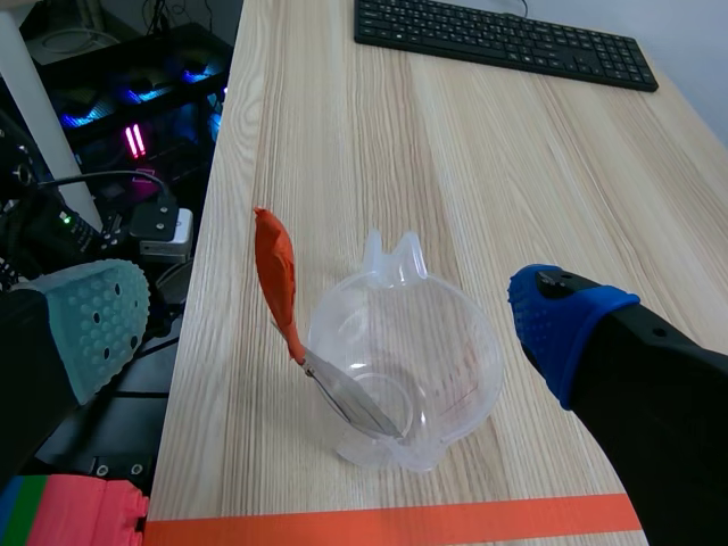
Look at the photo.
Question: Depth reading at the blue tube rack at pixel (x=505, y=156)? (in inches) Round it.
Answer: not in view

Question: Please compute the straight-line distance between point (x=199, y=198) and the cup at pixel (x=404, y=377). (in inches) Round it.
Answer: 35

